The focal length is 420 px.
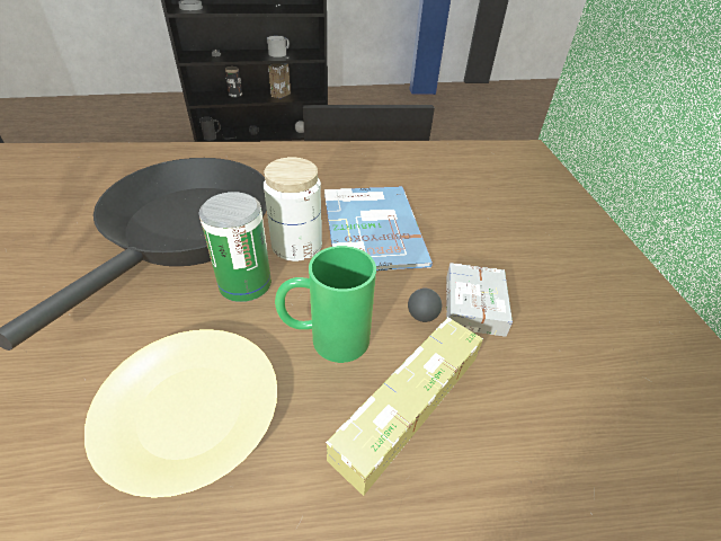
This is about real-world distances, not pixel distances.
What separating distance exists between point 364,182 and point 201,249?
1.062ft

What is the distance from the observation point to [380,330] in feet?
1.640

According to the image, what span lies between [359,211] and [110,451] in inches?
17.39

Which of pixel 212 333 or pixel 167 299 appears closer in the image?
pixel 212 333

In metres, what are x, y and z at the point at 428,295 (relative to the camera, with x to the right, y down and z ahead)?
(0.079, 0.029, 0.489)

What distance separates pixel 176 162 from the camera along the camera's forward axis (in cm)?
68.2

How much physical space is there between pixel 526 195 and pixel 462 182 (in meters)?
0.112

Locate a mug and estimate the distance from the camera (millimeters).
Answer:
[336,307], 403 millimeters

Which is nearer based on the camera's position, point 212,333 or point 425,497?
point 425,497

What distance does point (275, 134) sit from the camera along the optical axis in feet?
8.115

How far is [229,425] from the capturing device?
1.320 feet

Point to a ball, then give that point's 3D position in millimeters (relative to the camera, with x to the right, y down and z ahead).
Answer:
(425, 304), at (74, 39, 485)

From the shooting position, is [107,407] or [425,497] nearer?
[425,497]

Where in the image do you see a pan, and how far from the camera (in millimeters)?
(147, 223), 624 millimeters

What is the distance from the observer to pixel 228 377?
17.36 inches

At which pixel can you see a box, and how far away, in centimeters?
(401, 405), 38.6 centimeters

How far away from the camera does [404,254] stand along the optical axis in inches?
23.22

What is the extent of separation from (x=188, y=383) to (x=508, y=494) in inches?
12.71

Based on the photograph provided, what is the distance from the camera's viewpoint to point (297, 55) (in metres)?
2.228

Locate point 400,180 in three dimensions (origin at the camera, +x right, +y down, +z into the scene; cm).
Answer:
(7.1, -15.9, 75.1)

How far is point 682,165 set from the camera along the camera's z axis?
55.6cm
